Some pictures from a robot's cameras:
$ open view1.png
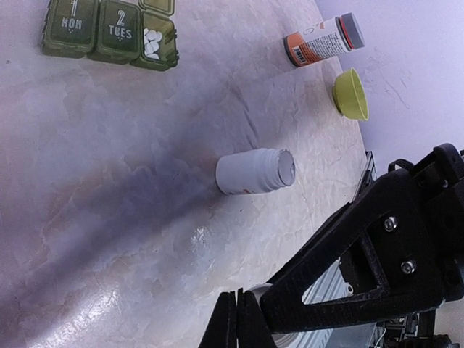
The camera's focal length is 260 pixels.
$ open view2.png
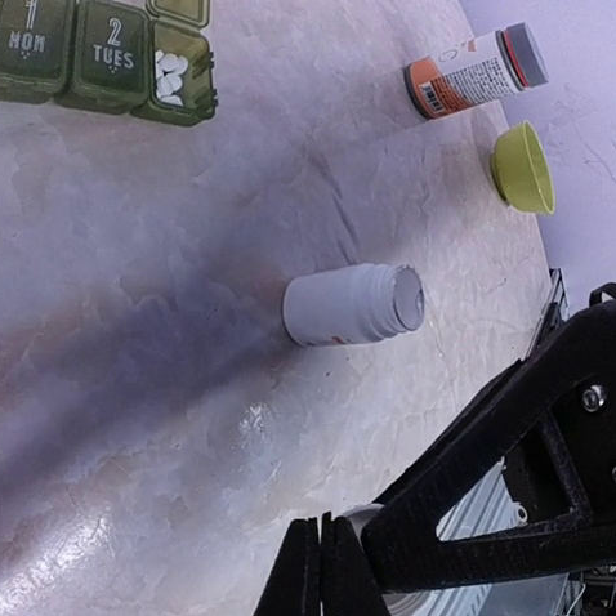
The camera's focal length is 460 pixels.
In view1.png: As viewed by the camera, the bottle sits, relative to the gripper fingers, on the right.
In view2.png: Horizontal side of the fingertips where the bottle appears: right
